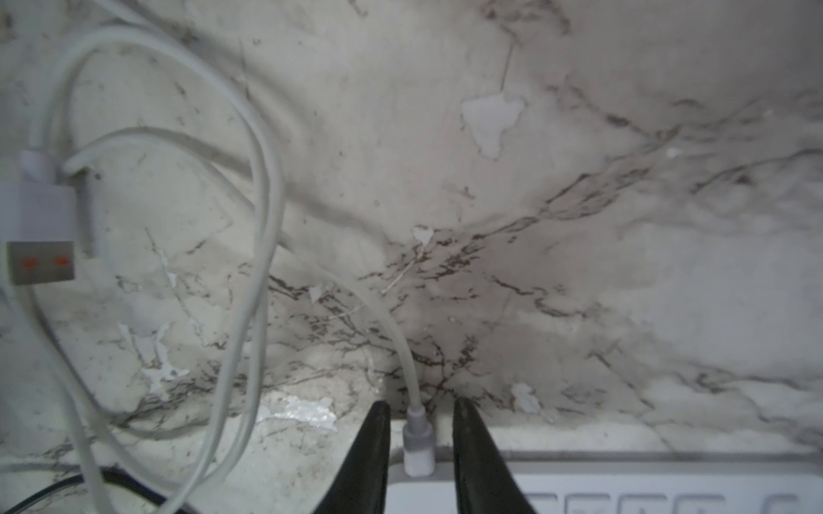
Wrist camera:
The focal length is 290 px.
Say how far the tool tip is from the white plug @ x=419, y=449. 0.4in
